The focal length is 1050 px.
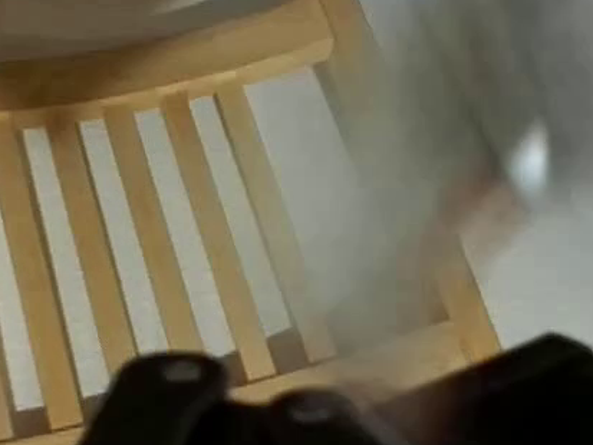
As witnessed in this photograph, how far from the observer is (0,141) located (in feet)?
2.689

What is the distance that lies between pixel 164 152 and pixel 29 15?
0.168 m

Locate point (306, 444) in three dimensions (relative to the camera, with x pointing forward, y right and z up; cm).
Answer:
(11.9, 0.1, -2.5)

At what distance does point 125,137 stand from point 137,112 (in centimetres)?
2.5

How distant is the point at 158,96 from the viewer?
86.0cm

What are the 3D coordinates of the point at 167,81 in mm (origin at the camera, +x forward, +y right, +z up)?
(856, -103, 113)

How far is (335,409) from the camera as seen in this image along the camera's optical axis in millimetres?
123

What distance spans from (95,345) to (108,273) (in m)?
0.057

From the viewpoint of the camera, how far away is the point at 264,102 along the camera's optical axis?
0.920 meters

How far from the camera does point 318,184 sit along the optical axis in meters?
0.883

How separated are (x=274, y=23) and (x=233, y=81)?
0.206 ft

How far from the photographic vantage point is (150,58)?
86.5cm

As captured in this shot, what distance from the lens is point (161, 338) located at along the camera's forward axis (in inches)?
30.61

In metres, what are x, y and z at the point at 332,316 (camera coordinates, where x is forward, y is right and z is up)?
(0.814, 0.028, -0.073)

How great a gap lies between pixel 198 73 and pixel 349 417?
75.6 cm

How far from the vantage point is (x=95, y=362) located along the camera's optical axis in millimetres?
756

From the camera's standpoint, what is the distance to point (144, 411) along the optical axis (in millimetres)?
122

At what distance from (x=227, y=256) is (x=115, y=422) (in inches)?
27.62
